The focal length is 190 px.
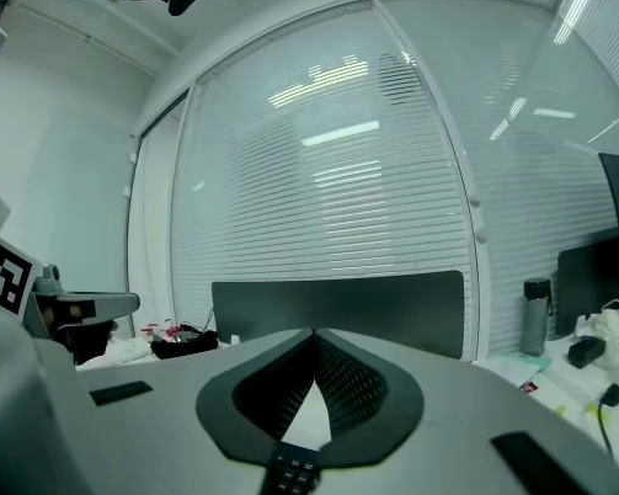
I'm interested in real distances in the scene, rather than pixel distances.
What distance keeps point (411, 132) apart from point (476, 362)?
641mm

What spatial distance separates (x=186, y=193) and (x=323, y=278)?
0.80 meters

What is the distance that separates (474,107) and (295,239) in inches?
26.74

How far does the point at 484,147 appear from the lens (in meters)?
0.34

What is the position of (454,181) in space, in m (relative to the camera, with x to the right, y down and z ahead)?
(0.372, -0.167, 0.385)

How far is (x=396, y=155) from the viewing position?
45.1 cm

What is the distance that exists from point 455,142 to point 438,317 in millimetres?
455

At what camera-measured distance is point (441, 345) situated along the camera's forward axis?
0.36m

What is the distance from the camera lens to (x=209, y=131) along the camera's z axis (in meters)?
0.80

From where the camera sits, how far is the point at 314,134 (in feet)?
1.83

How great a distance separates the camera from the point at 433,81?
38.6 cm

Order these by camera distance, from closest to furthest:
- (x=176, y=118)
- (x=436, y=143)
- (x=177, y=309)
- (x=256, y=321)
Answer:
(x=436, y=143) < (x=256, y=321) < (x=177, y=309) < (x=176, y=118)

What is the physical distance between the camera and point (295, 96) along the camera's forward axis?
0.60 meters

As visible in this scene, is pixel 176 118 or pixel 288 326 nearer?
pixel 288 326

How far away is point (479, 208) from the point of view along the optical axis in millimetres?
353

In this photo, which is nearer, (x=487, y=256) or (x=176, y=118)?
(x=487, y=256)

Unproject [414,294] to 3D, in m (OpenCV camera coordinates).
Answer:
(0.241, 0.112, 0.391)

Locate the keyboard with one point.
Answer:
(289, 479)
